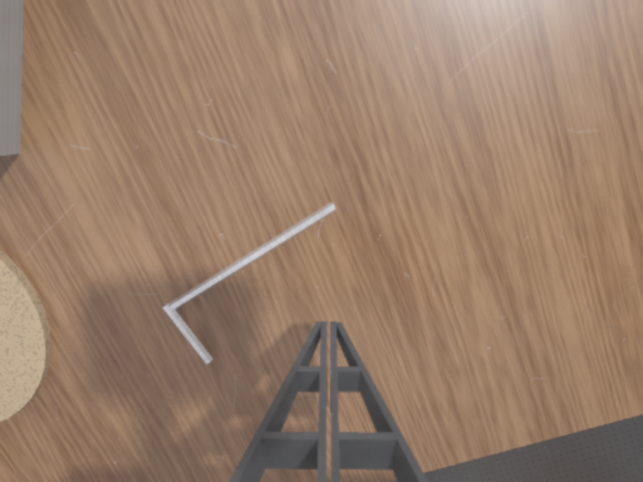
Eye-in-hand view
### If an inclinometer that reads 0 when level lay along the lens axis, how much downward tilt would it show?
About 74°

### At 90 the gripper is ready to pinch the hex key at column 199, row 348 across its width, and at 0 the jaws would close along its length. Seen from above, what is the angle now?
About 33°

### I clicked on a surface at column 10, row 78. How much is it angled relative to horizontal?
About 90°

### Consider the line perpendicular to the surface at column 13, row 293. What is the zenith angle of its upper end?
About 0°

